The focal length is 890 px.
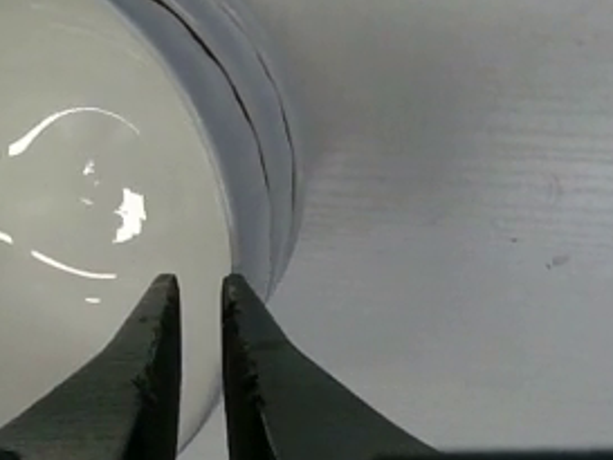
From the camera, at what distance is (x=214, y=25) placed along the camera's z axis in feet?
0.589

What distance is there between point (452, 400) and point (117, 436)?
224 mm

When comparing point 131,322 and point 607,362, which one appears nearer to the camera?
point 131,322

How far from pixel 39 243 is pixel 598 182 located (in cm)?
16.0

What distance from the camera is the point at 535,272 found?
0.276 meters

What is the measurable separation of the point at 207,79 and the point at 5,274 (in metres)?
0.092

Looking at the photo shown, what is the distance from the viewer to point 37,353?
0.220 metres

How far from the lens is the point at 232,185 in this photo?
0.514 feet

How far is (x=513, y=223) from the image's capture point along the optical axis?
27.2 cm

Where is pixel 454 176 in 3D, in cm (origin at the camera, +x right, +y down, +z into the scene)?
(4.4, -1.6, 27.0)

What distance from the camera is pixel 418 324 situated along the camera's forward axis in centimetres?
28.6

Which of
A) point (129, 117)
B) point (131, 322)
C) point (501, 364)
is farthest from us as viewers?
point (501, 364)

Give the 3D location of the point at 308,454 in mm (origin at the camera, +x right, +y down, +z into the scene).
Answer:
(0, 19, 78)

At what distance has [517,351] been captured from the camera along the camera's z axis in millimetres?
285

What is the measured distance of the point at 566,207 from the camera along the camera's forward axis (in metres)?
0.269

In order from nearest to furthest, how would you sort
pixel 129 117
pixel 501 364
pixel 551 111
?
pixel 129 117, pixel 551 111, pixel 501 364

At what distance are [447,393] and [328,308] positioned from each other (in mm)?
47

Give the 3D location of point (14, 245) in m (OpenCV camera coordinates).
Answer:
(-0.075, 0.004, 0.222)

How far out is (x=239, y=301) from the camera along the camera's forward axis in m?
0.132

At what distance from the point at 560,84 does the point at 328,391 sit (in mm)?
184

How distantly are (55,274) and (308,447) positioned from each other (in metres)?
0.159

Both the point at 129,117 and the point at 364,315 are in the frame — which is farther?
the point at 364,315
